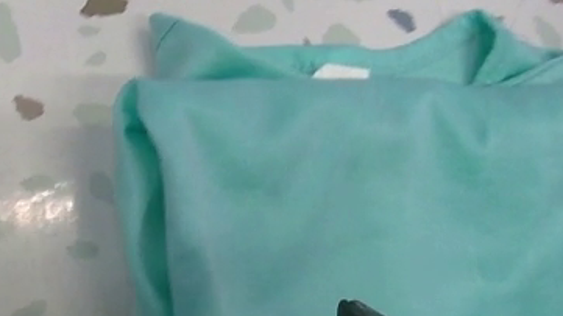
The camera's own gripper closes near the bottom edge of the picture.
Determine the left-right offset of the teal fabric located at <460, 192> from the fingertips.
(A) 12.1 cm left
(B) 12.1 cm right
(B) 12.1 cm right

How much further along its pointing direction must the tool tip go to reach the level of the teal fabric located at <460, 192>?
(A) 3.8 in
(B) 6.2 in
(A) 3.8 in

